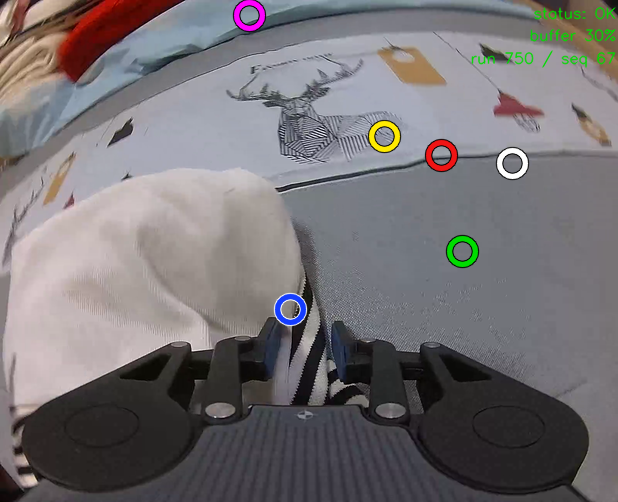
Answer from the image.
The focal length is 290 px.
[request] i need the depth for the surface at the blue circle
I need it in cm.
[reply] 14.6
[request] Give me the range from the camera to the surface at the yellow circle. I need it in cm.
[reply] 23.8
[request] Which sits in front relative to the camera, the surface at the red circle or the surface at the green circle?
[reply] surface at the green circle
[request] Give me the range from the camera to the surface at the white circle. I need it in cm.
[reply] 19.8
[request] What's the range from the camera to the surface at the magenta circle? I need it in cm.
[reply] 42.4
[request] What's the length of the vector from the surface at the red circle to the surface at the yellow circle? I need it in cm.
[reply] 5.4
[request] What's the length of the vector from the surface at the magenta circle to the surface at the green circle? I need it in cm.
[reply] 59.4
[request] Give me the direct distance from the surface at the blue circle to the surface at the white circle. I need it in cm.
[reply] 22.6
